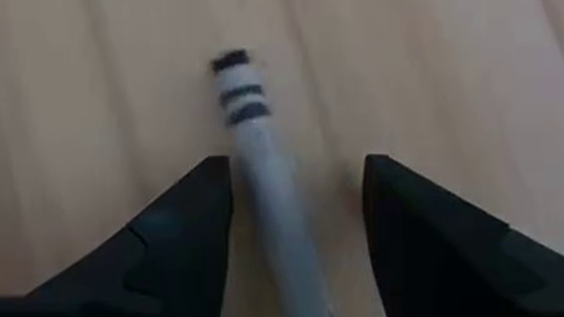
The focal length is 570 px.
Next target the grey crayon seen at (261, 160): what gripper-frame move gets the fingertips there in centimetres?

Left: 0.7cm, up: 0.4cm and forward: 0.0cm.

